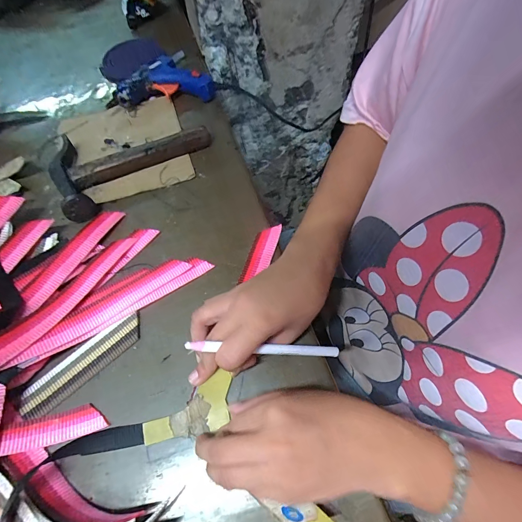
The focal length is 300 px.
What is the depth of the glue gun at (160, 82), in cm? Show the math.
Opposite edges: (115, 90), (215, 84)
True size parallel to the image plane ≈ 13.9 cm
Size in pixels = sqrt((215 - 115)^2 + (90 - 84)^2) = 100 px
Distance = focal length * true size / size in pixels = 300 * 13.9 / 100 = 41.7 cm
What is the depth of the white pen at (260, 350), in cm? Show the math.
Opposite edges: (184, 346), (339, 351)
True size parallel to the image plane ≈ 13.1 cm
Size in pixels = sqrt((339 - 184)^2 + (351 - 346)^2) = 155 px
Distance = focal length * true size / size in pixels = 300 * 13.1 / 155 = 25.4 cm
